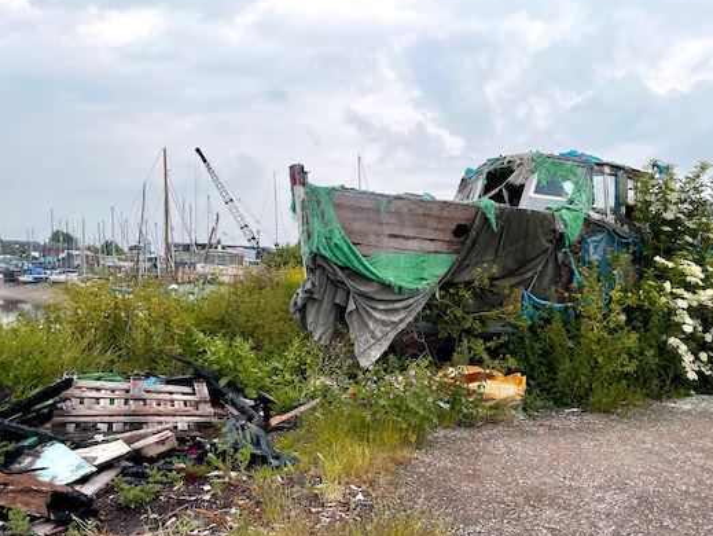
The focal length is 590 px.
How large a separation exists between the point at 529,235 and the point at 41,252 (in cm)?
7946

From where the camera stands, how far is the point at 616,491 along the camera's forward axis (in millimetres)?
4339

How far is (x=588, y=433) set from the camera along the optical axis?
19.6 ft

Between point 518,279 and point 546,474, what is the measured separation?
142 inches

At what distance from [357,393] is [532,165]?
4.86 meters

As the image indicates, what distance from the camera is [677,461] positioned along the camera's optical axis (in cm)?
507

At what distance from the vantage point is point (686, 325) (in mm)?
7149

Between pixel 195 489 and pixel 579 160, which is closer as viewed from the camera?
pixel 195 489

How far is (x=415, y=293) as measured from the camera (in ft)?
24.5

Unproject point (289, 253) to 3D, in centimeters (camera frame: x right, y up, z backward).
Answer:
(-250, 52, -2219)

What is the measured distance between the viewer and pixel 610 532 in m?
3.66

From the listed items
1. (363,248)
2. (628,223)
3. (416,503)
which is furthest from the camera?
(628,223)

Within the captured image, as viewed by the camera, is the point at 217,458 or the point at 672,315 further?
the point at 672,315

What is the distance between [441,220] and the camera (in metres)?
7.72

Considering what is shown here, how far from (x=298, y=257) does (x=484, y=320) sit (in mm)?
13116

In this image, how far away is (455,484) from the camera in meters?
4.48

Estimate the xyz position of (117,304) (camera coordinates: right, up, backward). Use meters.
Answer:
(-3.09, -0.48, -7.75)

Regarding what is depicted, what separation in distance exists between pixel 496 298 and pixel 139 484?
5.14 metres

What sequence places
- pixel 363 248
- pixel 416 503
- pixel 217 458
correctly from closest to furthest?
pixel 416 503 → pixel 217 458 → pixel 363 248

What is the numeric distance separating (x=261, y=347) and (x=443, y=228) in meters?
2.92

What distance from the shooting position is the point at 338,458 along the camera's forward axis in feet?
15.3

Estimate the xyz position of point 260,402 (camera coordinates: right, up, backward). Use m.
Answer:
(-1.04, -1.46, -6.39)
